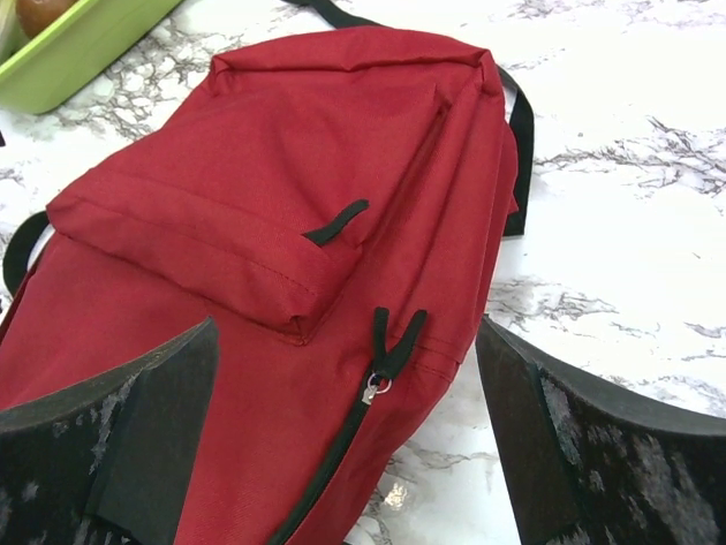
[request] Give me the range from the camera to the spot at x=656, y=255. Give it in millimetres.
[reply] ~315 millimetres.
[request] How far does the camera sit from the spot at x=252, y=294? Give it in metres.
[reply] ~0.238 metres.
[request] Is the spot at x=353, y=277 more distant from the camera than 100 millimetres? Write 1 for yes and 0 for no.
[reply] 1
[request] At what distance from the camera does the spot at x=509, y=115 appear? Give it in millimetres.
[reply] ~361 millimetres.
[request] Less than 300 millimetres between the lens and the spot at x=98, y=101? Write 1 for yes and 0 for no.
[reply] 0
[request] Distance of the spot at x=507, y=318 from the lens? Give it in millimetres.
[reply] ~333 millimetres.
